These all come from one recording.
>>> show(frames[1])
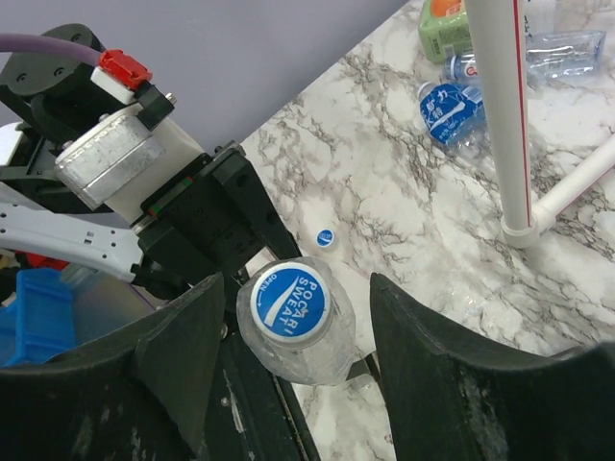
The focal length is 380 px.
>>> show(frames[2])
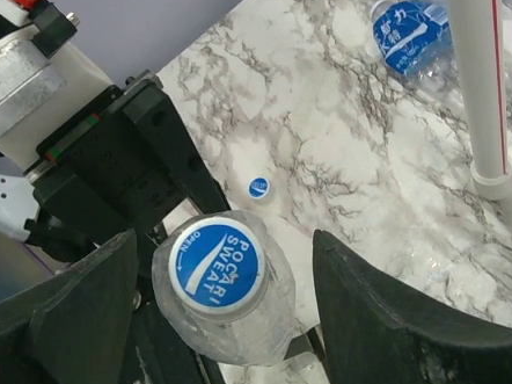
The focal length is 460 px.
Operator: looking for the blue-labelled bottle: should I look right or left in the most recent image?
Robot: Right
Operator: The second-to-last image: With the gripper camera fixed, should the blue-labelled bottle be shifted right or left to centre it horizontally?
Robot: Left
